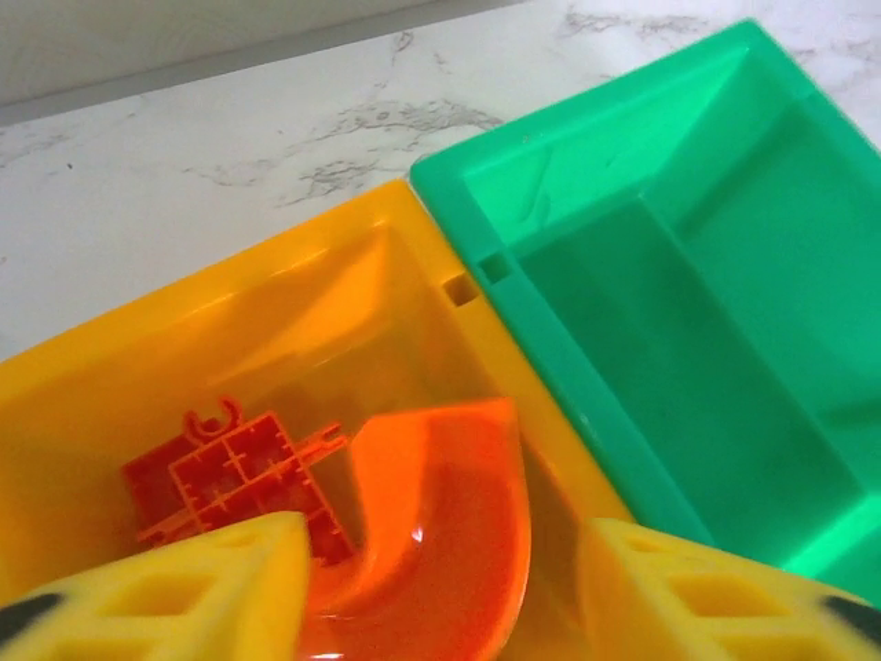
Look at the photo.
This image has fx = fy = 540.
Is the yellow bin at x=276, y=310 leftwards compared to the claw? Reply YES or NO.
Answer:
YES.
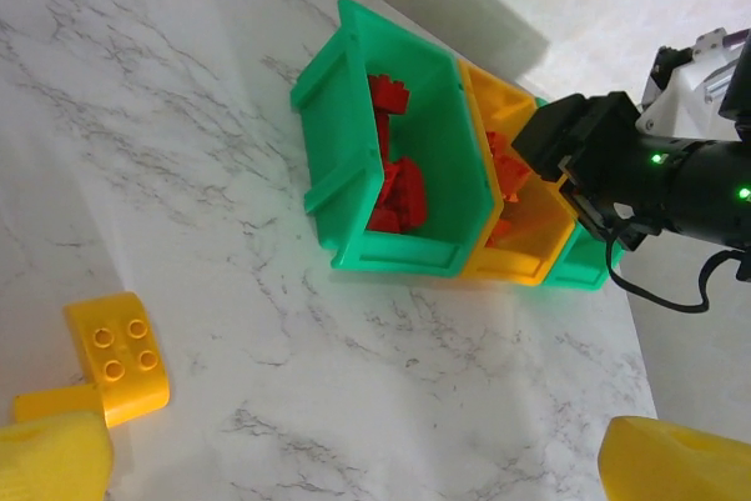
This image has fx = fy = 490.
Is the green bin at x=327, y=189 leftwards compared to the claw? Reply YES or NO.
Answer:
YES.
